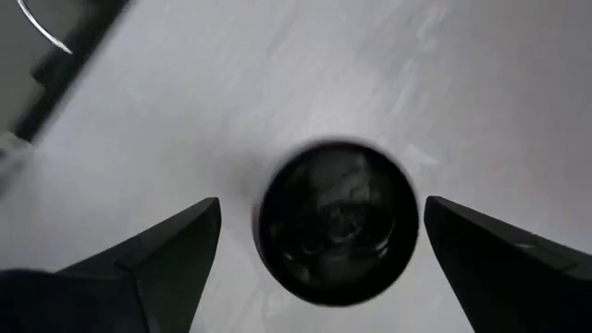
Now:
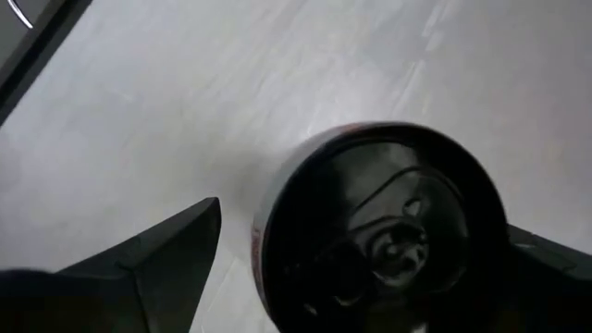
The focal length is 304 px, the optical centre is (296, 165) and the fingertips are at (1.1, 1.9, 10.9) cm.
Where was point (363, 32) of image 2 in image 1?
[360, 34]
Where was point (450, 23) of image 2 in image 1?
[443, 27]
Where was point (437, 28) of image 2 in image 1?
[432, 30]
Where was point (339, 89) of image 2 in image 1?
[334, 90]
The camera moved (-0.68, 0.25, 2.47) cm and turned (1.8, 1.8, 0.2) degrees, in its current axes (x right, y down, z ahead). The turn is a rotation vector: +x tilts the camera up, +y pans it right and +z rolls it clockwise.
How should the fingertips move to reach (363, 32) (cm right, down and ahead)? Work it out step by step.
In image 1: (360, 34)
Lens distortion: small
Corrected for the turn = (360, 34) rotated by (-1.8, -1.8, -0.2) degrees = (349, 46)
Shift in x = 349 − 363 = -14 px
Pixels from centre = 349 − 296 = 53 px
Depth = (focal length × move right − pixels from centre × move ahead) ÷ shift = (304 × (-0.68) − 53 × 2.47) ÷ (-14) = (-206.72 − 130.91) ÷ (-14) = -337.63 ÷ (-14) = 24.1 cm
Right of the camera = (x − centre x) × depth ÷ focal length = (363 − 296) × 24.1 ÷ 304 = 5.3 cm
Down from the camera = (y − centre y) × depth ÷ focal length = (32 − 165) × 24.1 ÷ 304 = -10.5 cm
Offset = (right, down, depth) − fingertips = (5.3, -10.5, 24.1) − (1.1, 1.9, 10.9) = (4.2, -12.4, 13.2) cm
Would closing now pinch that exact spot? no
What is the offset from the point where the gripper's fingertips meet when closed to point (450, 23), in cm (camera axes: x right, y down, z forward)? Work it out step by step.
In image 1: (443, 27)
Lens distortion: small
Corrected for the turn = (443, 27) rotated by (-1.8, -1.8, -0.2) degrees = (429, 40)
Shift in x = 429 − 450 = -21 px
Pixels from centre = 429 − 296 = 133 px
Depth = (focal length × move right − pixels from centre × move ahead) ÷ shift = (304 × (-0.68) − 133 × 2.47) ÷ (-21) = (-206.72 − 328.51) ÷ (-21) = -535.23 ÷ (-21) = 25.5 cm
Right of the camera ≈ 13.1 cm
Down from the camera ≈ -12.0 cm
Offset = (right, down, depth) − fingertips = (13.1, -12.0, 25.5) − (1.1, 1.9, 10.9) = (12.0, -13.9, 14.6) cm
Would closing now pinch that exact spot? no
